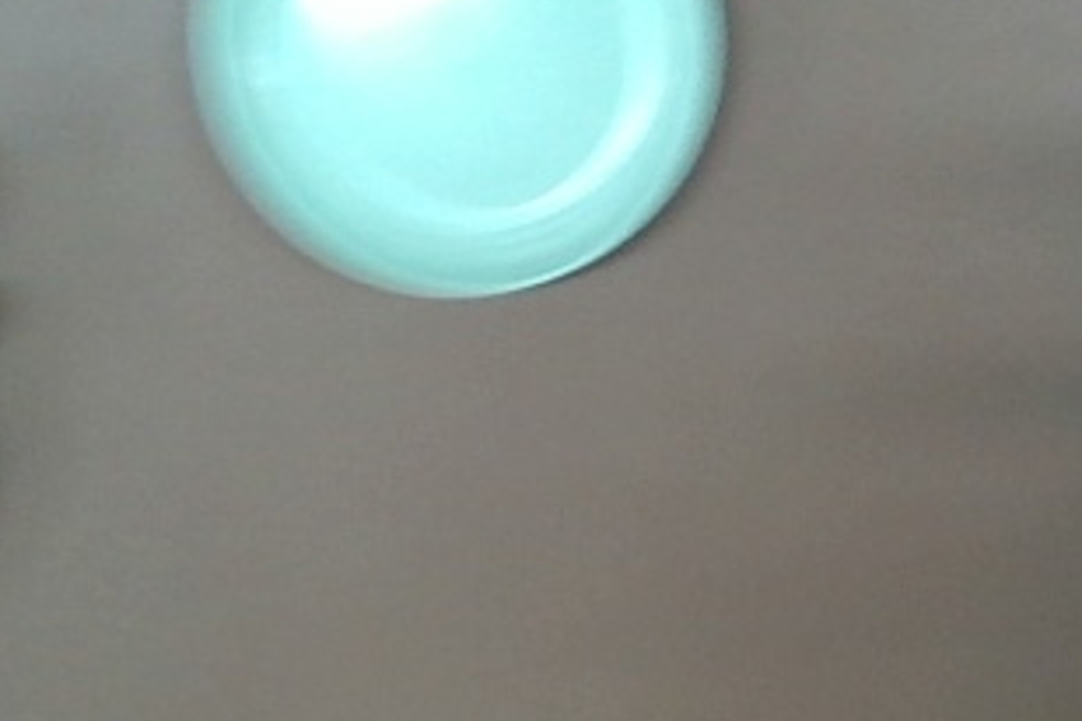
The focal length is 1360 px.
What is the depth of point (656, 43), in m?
0.552
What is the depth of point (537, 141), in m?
0.562
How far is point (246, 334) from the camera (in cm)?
58.2
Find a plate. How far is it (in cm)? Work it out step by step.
Location: (460, 26)
Edge pixels: (194, 38), (723, 38)
Size in pixels = 723 − 194 = 529 px
Actual size ≈ 21.2 cm
Depth = focal length × actual size ÷ size in pixels = 1360 × 21.2 ÷ 529 = 54.5 cm
